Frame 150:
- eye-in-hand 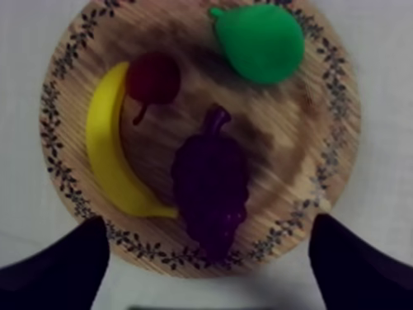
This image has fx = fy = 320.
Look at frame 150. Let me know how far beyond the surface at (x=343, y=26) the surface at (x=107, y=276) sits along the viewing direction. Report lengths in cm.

Something like 5.4 cm.

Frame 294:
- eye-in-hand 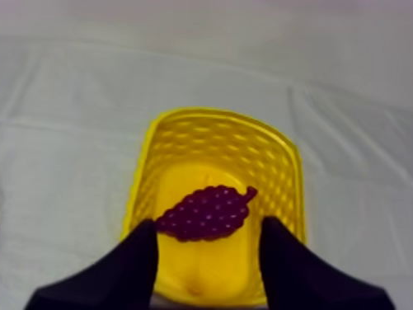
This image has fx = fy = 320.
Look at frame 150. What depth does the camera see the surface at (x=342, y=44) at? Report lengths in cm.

Its depth is about 25.9 cm.

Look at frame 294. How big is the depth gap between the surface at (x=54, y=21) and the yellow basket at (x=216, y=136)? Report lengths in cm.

Estimated 10.4 cm.

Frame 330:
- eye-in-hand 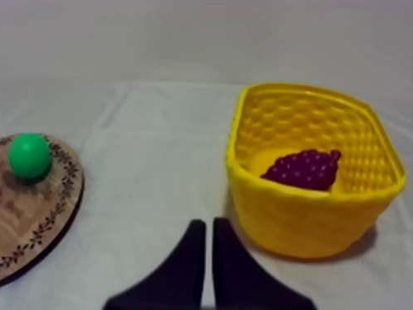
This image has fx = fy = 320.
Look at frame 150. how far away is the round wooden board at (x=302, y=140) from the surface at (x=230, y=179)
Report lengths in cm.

Looks like 7.9 cm.

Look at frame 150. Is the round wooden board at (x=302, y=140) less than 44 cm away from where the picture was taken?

yes

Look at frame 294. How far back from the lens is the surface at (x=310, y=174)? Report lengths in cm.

That's 48.4 cm.

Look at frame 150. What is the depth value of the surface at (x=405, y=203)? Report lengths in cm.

Around 28.4 cm.

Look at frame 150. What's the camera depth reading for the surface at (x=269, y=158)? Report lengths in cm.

28.4 cm.

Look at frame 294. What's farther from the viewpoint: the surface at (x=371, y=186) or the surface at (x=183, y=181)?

It's the surface at (x=371, y=186).

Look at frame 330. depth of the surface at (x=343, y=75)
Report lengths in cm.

61.6 cm or so.

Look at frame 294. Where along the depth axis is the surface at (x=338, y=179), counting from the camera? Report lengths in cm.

It's about 49.0 cm away.

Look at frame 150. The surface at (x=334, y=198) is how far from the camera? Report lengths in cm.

Roughly 27.8 cm from the viewpoint.

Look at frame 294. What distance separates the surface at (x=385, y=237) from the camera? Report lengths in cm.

It's about 44.7 cm away.

